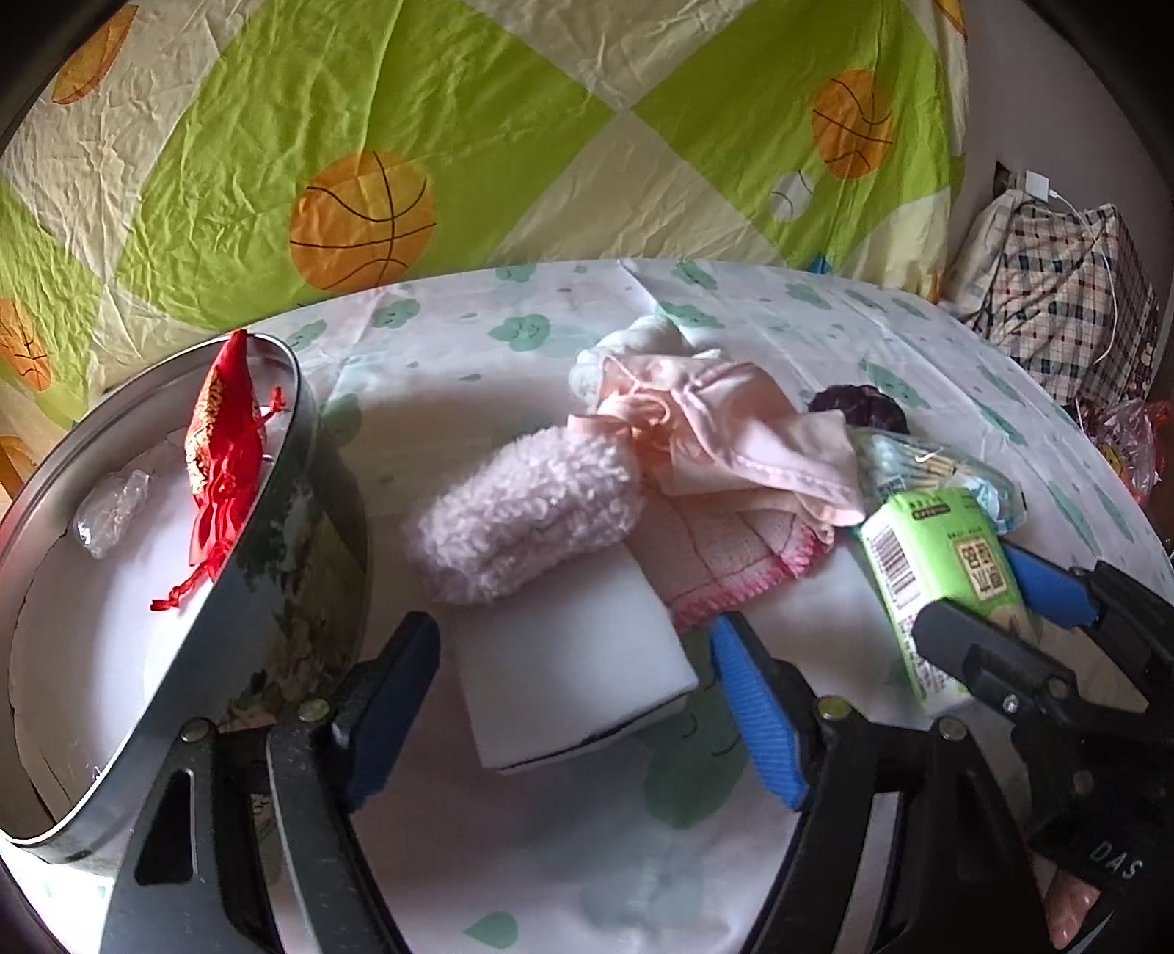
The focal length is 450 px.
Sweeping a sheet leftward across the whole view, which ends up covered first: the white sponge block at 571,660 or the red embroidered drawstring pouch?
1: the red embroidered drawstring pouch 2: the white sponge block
2

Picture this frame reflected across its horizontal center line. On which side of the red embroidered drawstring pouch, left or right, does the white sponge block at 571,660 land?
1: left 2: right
2

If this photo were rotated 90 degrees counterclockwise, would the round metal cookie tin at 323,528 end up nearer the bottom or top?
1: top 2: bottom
2

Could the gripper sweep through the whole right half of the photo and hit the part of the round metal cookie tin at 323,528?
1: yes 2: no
2

